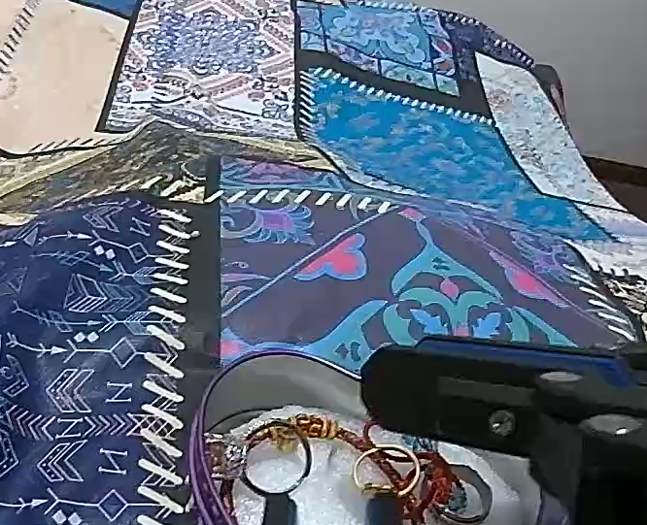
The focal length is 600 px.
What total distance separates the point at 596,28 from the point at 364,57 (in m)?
1.32

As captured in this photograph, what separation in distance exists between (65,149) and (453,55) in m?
0.48

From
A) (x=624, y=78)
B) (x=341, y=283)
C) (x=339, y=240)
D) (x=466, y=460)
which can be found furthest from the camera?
(x=624, y=78)

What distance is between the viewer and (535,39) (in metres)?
1.57

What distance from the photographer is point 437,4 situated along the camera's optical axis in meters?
1.44

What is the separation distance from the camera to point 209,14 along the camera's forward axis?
59.9 centimetres

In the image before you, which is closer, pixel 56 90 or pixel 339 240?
pixel 339 240

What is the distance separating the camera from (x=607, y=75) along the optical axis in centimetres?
169.7

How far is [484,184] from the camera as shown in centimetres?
51.4

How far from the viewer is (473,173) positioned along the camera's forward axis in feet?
1.76

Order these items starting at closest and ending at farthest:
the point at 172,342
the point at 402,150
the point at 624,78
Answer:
1. the point at 172,342
2. the point at 402,150
3. the point at 624,78

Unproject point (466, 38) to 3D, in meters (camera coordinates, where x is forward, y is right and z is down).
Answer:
(0.722, 0.181, -0.296)

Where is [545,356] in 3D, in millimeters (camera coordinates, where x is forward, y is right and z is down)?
(109, 43, 17)

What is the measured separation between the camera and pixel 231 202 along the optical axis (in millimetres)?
270

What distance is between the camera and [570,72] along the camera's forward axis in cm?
166.4

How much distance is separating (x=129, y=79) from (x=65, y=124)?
0.09 m

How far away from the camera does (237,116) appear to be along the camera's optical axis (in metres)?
0.50

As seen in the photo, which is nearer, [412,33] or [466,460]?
[466,460]

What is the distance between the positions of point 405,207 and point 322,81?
317mm

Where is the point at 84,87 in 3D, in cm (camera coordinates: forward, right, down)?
(47.8, -20.6, -15.9)

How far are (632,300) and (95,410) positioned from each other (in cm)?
26.3

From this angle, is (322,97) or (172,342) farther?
(322,97)

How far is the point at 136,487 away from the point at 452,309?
14.0cm
